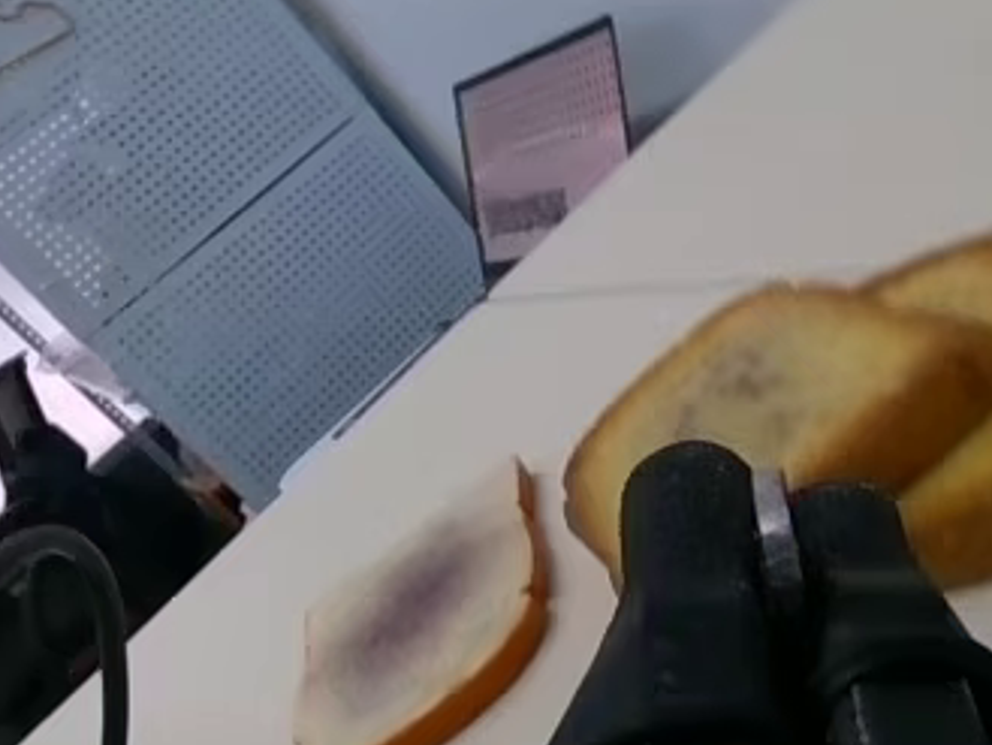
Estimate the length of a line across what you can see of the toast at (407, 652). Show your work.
Real size ≈ 10.1 cm
Edges: (295, 735), (543, 552)
Size in the image = √((543 - 295)² + (735 - 552)²) = 308 px
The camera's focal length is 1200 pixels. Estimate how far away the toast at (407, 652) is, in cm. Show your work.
Distance from the camera = focal length · real size / size in the image = 1200 · 10.1 / 308 = 39.4 cm
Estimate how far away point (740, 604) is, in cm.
7.6
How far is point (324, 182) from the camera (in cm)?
149.0
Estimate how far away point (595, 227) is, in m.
0.681
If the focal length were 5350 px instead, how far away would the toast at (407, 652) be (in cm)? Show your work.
Distance from the camera = focal length · real size / size in the image = 5350 · 10.1 / 308 = 175.4 cm
